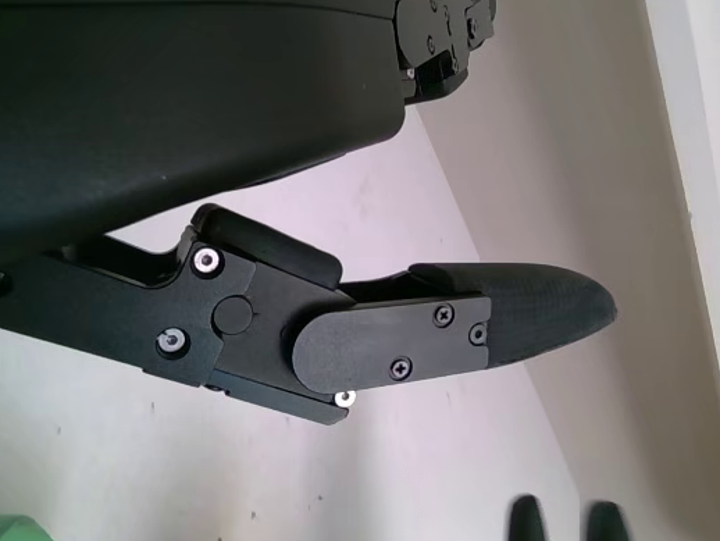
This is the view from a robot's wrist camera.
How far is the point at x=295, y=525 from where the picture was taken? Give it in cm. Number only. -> 30.5
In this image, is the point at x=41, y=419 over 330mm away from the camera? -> No
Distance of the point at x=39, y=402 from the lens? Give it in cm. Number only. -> 19.9
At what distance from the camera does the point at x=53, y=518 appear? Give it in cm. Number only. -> 19.5
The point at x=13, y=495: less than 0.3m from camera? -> Yes
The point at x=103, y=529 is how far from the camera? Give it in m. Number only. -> 0.211
